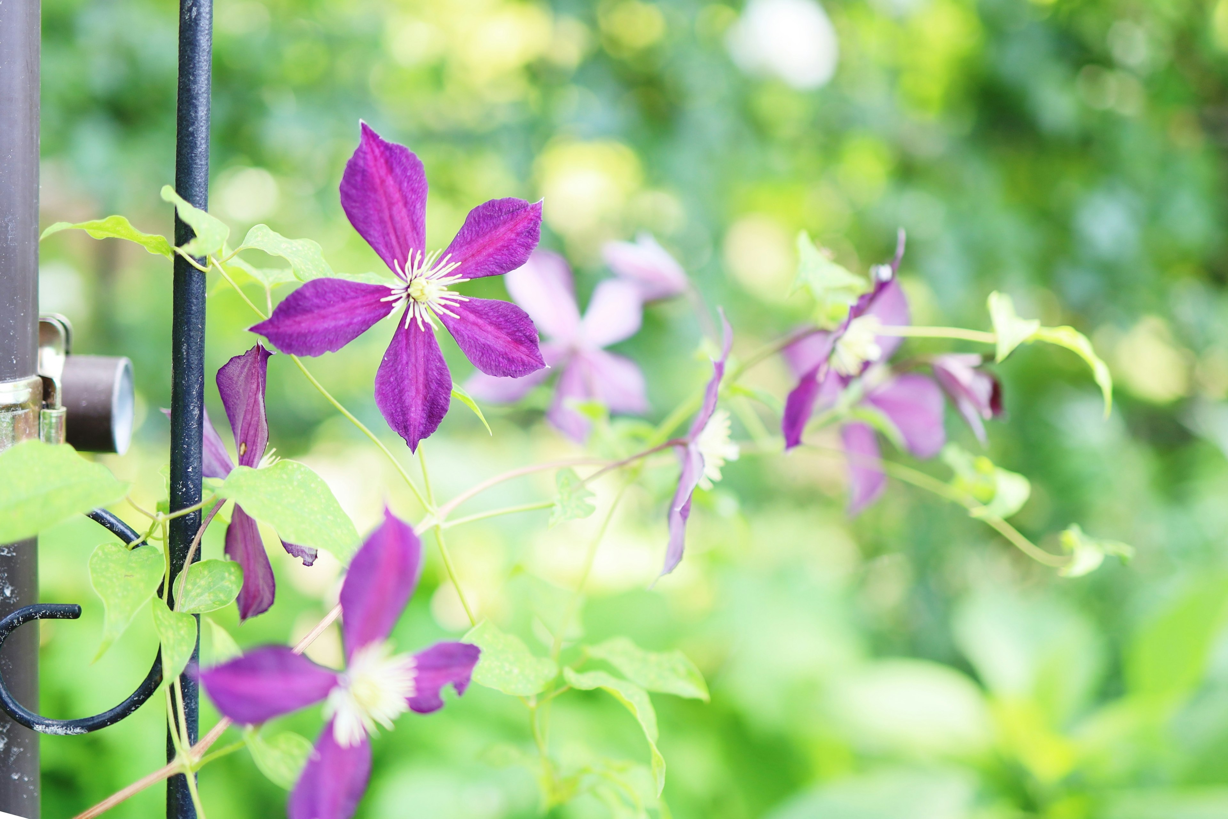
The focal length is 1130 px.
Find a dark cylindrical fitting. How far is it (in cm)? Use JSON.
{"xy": [98, 403], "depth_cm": 39.1}
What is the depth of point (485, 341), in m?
0.35
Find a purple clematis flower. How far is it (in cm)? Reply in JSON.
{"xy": [416, 290], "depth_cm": 34.5}
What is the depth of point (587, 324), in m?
0.50
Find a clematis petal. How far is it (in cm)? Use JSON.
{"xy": [380, 582], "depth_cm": 28.2}
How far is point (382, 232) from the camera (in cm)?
33.0
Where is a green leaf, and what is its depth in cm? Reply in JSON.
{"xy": [294, 506], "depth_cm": 30.7}
